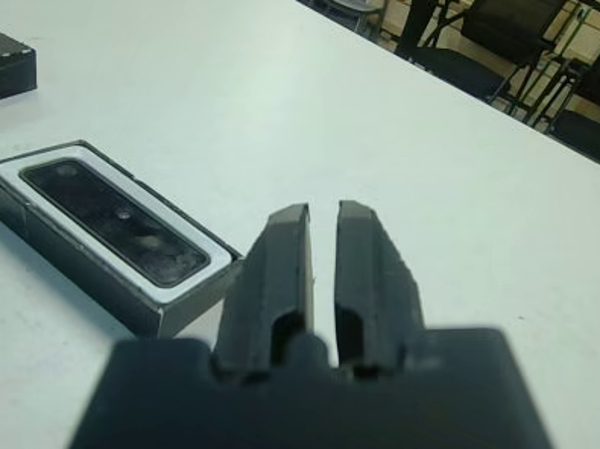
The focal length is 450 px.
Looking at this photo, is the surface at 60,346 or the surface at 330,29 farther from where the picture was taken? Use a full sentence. When the surface at 60,346 and the surface at 330,29 are compared by camera distance, the farther is the surface at 330,29.
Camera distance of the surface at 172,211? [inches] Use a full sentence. Measured from the camera, the surface at 172,211 is 8.1 inches away.
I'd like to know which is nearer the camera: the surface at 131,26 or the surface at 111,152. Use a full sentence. The surface at 131,26 and the surface at 111,152 differ in depth, and the closer of them is the surface at 111,152.
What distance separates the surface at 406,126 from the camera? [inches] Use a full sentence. In this image, the depth of the surface at 406,126 is roughly 17.4 inches.
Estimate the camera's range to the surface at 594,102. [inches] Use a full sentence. Along the camera's viewing axis, the surface at 594,102 is 83.0 inches out.
